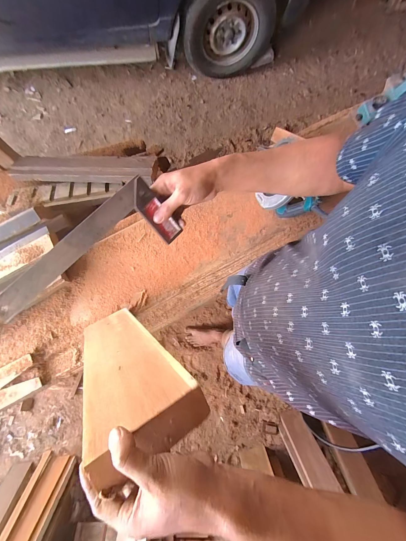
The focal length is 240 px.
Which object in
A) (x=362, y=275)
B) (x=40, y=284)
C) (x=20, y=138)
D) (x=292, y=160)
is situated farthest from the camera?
(x=20, y=138)

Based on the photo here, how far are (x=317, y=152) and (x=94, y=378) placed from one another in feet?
1.705

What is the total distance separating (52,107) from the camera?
1.806m

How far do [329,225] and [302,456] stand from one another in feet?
4.059

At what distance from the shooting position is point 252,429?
1311 millimetres

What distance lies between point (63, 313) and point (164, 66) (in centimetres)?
194.7

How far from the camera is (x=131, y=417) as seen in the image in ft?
0.870

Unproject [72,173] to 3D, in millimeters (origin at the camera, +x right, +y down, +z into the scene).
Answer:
(-493, -362, 869)

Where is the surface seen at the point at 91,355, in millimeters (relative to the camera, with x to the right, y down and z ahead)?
(-242, 183, 498)

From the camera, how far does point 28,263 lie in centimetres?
72.1

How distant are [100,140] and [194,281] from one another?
1631 mm

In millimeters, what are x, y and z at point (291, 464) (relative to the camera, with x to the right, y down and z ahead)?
(454, 1010, 1251)

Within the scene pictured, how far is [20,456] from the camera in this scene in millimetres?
1217

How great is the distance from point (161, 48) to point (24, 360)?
6.581ft

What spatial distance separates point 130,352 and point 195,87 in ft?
6.973

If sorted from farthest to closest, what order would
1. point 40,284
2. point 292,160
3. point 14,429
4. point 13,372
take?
1. point 14,429
2. point 13,372
3. point 292,160
4. point 40,284

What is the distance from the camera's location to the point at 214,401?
1325mm

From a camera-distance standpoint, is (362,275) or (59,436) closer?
(362,275)

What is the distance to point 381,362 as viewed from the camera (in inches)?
8.02

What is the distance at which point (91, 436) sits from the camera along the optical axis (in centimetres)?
26.2

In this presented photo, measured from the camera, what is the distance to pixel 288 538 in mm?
219

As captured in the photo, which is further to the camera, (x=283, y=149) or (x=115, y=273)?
(x=115, y=273)
